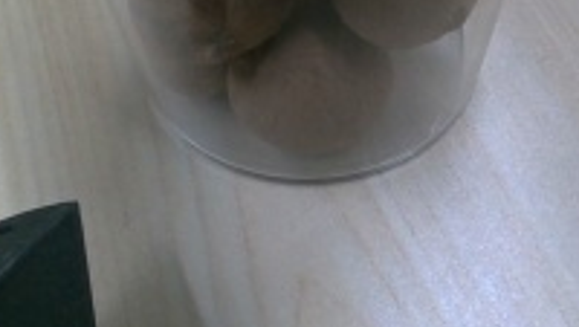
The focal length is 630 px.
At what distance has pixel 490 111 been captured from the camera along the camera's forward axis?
0.134 metres

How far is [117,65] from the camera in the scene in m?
0.147

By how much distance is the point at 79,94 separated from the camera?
143 millimetres

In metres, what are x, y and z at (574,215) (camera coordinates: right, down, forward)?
(0.058, 0.011, 0.124)

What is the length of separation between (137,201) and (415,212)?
0.056m

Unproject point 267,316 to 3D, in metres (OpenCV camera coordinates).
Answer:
(-0.004, 0.029, 0.117)

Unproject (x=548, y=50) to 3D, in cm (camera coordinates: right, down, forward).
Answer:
(6.1, -2.7, 14.5)

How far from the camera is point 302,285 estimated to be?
120 millimetres

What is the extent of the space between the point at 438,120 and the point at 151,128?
0.199 ft

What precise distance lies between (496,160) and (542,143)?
1.3 cm

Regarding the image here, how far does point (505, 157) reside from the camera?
128 millimetres

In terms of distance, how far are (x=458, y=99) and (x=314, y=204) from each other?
37mm

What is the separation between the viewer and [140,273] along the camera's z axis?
12.1 centimetres

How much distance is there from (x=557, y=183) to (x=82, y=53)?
0.359 feet

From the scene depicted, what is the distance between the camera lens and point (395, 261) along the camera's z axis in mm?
121

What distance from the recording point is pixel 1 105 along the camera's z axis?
145 millimetres

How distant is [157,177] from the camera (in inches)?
5.15

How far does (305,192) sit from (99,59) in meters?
0.059
